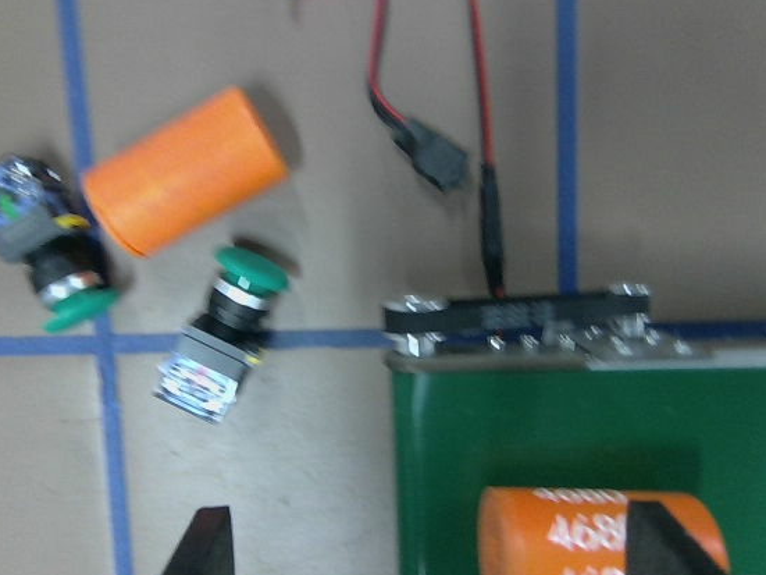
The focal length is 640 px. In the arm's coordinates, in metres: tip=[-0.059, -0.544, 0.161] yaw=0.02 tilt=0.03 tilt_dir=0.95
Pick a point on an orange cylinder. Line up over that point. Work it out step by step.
Orange cylinder: at (213, 158)
Going straight down, the gripper lands at: (401, 405)
Offset right in the picture ≈ -0.078 m
Offset up in the picture ≈ 0.104 m
Picture right, in the arm's axes = (cos(yaw), sin(yaw)) = (cos(0.02), sin(0.02)) = (1.000, 0.020)
Picture up, in the arm's axes = (-sin(yaw), cos(yaw)) = (-0.020, 1.000)
Move = offset right · picture right + offset up · picture up = -0.078 · (1.000, 0.020) + 0.104 · (-0.020, 1.000) = (-0.080, 0.102) m
Target = tip + move = (-0.059, -0.544) + (-0.080, 0.102) = (-0.139, -0.442) m
Distance to move = √((-0.080)² + 0.102²) = 0.130 m
Lined up before moving (within 0.02 m)? 0.130 ≥ 0.02, so no
